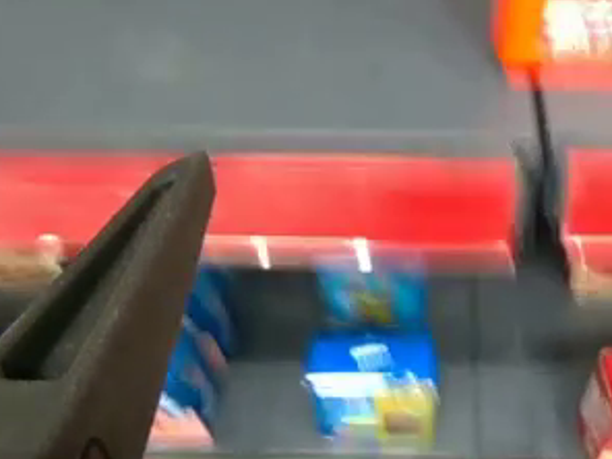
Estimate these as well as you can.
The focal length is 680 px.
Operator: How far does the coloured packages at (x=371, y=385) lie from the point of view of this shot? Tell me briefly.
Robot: In this image, the depth of the coloured packages at (x=371, y=385) is roughly 0.460 m.
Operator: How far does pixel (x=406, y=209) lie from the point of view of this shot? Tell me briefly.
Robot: In this image, the depth of pixel (x=406, y=209) is roughly 0.240 m.
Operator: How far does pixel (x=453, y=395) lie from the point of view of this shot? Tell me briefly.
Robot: In this image, the depth of pixel (x=453, y=395) is roughly 0.550 m.
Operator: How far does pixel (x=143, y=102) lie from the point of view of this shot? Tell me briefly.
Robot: In this image, the depth of pixel (x=143, y=102) is roughly 0.263 m.
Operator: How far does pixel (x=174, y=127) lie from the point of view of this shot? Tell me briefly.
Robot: In this image, the depth of pixel (x=174, y=127) is roughly 0.253 m.
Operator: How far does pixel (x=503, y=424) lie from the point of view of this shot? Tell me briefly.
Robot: In this image, the depth of pixel (x=503, y=424) is roughly 0.529 m.
